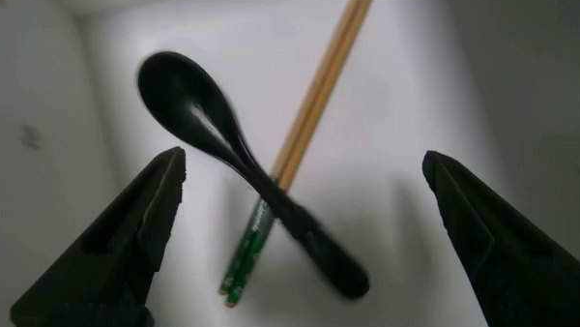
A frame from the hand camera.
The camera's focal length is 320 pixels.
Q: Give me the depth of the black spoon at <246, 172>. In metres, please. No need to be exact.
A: Approximately 0.18 m
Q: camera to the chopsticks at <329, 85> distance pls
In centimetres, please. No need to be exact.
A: Approximately 20 cm
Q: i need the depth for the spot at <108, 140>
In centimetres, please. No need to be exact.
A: Approximately 19 cm
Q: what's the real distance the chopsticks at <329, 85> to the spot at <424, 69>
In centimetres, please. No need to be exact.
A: Approximately 6 cm
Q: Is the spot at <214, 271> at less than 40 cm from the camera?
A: Yes
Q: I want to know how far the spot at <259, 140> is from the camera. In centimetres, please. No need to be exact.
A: Approximately 20 cm
